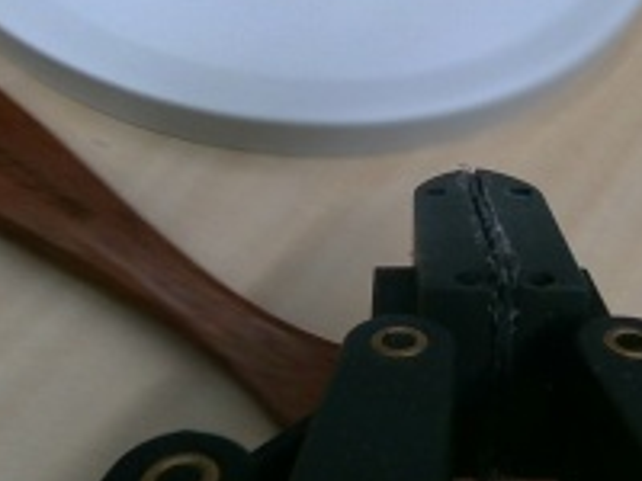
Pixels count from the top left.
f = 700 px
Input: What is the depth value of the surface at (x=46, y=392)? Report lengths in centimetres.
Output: approximately 13.0 centimetres
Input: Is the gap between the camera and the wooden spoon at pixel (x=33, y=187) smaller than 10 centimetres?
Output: no
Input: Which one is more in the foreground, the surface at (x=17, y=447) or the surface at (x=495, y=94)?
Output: the surface at (x=17, y=447)
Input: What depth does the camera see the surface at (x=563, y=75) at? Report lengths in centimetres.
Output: approximately 15.4 centimetres
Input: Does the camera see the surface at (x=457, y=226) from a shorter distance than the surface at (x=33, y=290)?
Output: yes
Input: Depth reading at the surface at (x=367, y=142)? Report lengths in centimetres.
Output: approximately 14.9 centimetres
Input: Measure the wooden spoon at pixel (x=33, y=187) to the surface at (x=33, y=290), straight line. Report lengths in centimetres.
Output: approximately 1.9 centimetres
